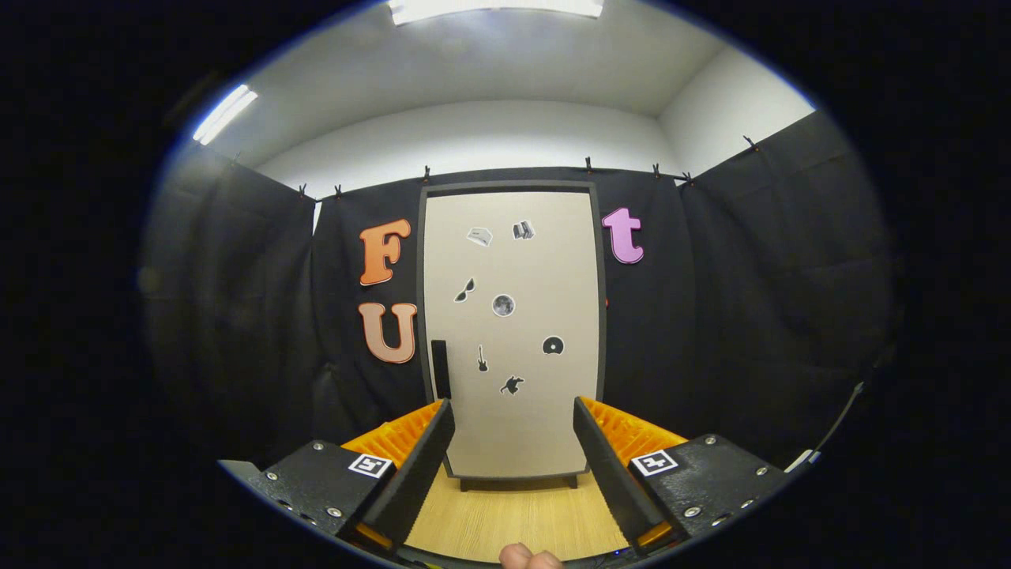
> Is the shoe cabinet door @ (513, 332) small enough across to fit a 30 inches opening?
Yes.
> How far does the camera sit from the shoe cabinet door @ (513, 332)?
Approx. 18.8 inches.
